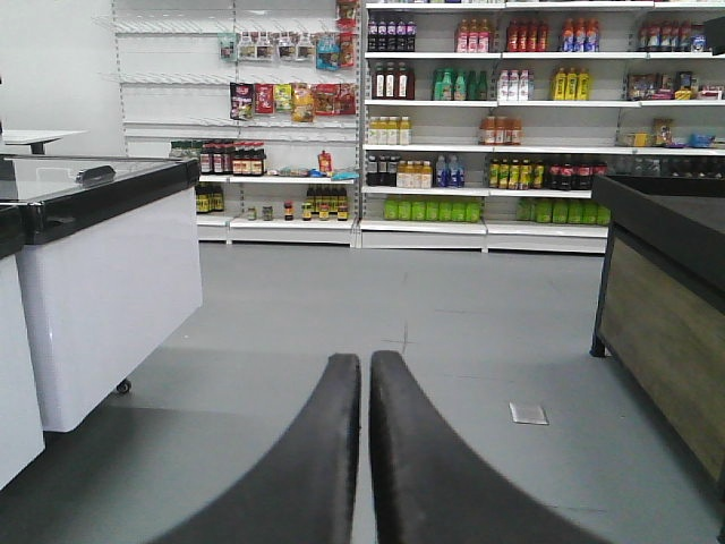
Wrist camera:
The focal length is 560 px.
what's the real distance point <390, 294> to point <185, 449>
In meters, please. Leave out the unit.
1.54
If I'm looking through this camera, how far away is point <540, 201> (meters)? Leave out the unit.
3.89
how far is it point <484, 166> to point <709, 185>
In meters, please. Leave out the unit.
1.98
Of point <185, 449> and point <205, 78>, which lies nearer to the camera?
point <185, 449>
